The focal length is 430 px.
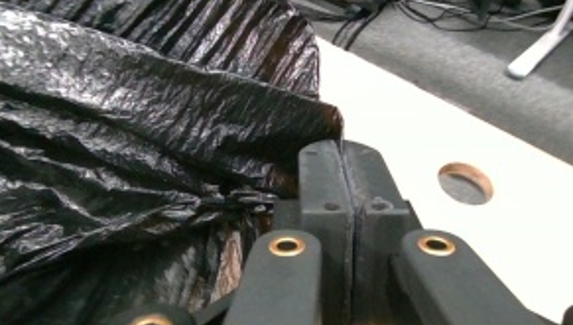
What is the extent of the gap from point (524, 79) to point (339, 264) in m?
1.672

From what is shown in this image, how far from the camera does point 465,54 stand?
158.5cm

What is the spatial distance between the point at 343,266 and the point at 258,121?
0.054 metres

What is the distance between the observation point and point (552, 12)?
169.8 cm

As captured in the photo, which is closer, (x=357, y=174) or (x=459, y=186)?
(x=357, y=174)

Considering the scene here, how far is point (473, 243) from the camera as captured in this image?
1.080 ft

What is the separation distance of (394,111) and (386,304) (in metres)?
0.368

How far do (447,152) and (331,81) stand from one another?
0.471 ft

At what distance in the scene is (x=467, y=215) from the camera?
1.136 feet

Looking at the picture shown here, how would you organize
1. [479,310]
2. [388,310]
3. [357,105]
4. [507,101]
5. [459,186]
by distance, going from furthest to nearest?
[507,101]
[357,105]
[459,186]
[388,310]
[479,310]

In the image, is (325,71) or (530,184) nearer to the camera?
(530,184)

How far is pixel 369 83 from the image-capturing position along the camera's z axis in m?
0.459

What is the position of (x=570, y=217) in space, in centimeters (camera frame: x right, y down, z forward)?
(23.5, 4.6, 34.6)

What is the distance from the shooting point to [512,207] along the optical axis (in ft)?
1.154

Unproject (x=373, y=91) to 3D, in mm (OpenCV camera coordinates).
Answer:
(92, -76, 451)

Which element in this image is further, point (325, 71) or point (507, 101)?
point (507, 101)

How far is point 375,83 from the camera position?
0.459 m

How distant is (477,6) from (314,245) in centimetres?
181.2

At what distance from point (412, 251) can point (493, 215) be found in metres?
0.317

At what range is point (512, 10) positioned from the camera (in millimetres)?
1757

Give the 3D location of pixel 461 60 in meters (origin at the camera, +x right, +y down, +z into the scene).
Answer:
(0.656, -0.384, 1.560)

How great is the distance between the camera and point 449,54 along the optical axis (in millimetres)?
1584

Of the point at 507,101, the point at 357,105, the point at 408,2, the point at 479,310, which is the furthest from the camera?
the point at 408,2
